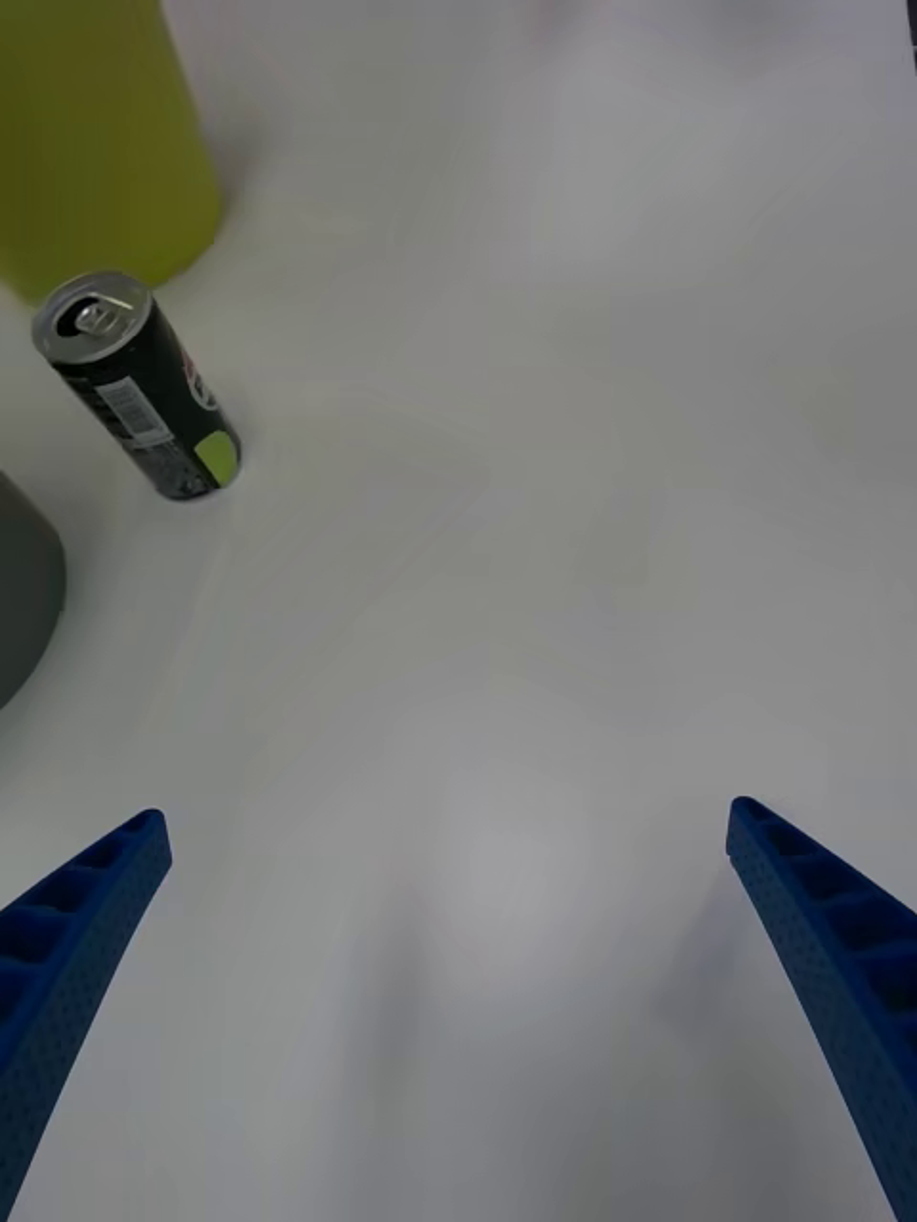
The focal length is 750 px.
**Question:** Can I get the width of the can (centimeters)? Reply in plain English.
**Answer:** That'd be about 4.9 cm.

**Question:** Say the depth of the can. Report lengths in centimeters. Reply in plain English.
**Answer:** Close to 31.7 cm.

